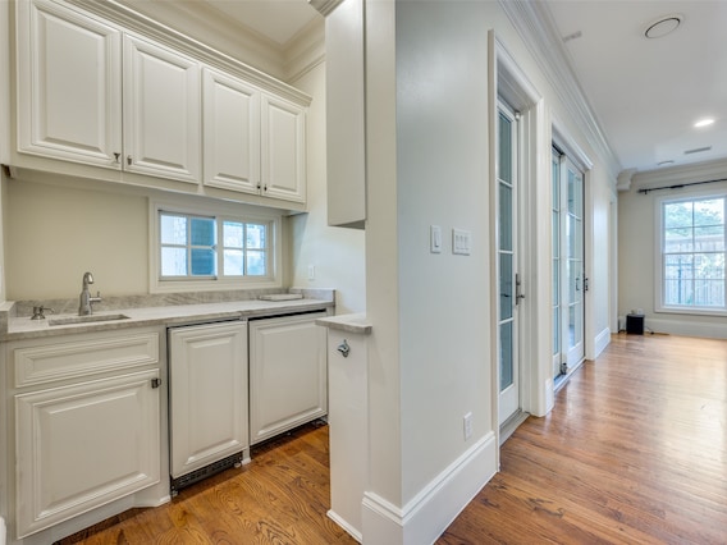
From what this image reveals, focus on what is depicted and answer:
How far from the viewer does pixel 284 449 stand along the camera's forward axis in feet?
7.11

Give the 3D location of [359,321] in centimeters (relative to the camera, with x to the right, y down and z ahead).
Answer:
(-2, 20, 141)

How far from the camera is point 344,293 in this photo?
253 cm

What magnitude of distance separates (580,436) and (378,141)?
7.36 feet

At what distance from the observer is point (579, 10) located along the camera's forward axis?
2173mm

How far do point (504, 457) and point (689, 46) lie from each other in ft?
10.6

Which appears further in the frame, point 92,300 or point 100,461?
point 92,300

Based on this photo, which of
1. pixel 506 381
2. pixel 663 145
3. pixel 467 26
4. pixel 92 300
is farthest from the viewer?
pixel 663 145

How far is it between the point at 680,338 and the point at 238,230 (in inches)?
259

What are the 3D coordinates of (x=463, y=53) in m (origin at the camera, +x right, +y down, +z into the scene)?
(0.47, -1.03, 1.59)

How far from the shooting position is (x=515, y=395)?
2.44 metres

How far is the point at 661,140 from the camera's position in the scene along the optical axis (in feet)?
14.1

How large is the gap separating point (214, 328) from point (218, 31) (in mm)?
2188

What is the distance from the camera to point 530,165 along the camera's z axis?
7.67 feet

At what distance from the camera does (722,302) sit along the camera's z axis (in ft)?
17.1

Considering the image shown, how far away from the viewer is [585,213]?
390 cm

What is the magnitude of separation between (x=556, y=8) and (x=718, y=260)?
18.1 ft

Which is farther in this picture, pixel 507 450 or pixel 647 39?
pixel 647 39

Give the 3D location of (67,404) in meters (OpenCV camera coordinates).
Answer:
(-1.23, 0.55, 1.47)

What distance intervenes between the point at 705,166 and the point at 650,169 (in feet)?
2.23

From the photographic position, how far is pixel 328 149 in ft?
4.92

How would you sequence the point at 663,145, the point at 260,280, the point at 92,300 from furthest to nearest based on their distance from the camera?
the point at 663,145, the point at 260,280, the point at 92,300

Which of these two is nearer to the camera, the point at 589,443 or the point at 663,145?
the point at 589,443
